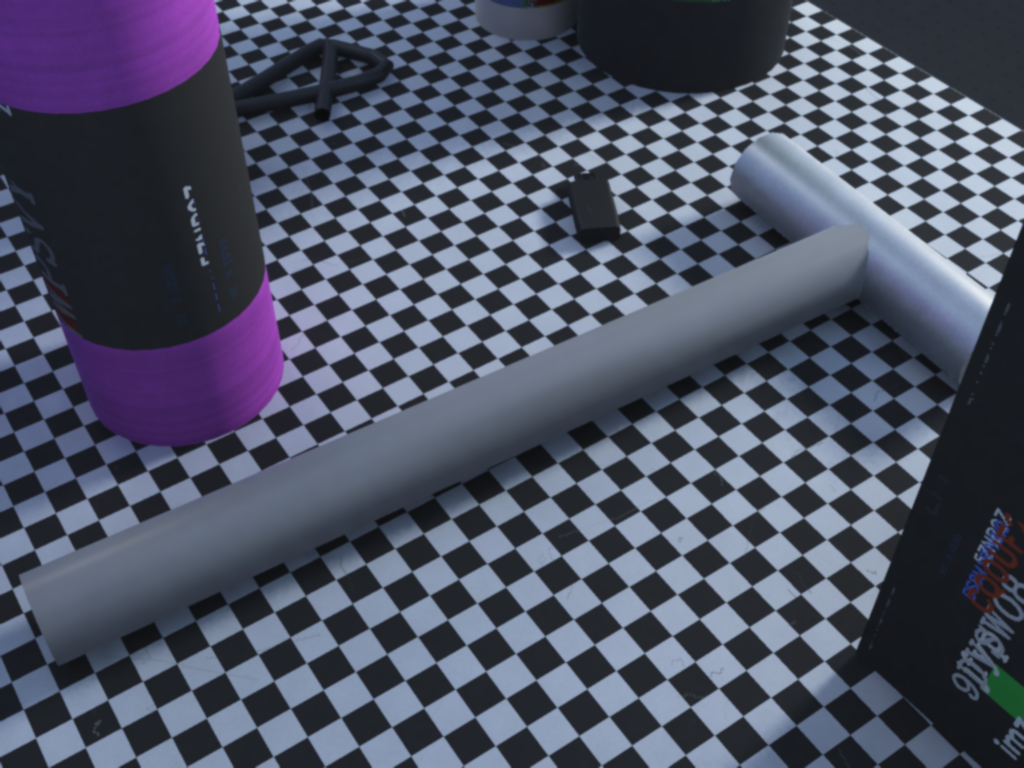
How far would I have to move to get from point (92,471) to the plug near (593,209) in a straight line? No need to be exact. -> About 187 mm, straight-line.
Determine whether the hammer near (525,403) is positioned at a distance of less than 520 mm from the camera. (Y/N) -> Y
Which is closer: the plug near (593,209), point (312,534)? -> Closer: point (312,534)
how far away is point (304,470) from the camera in this shot
No need to be exact. -> The depth is 316 mm.
Distance from point (710,312) to the hammer near (525,403)? No need to be exact. -> Approximately 66 mm.
So how far away from us is point (92,471) in this picture? No need to be exact. -> Its depth is about 349 mm.
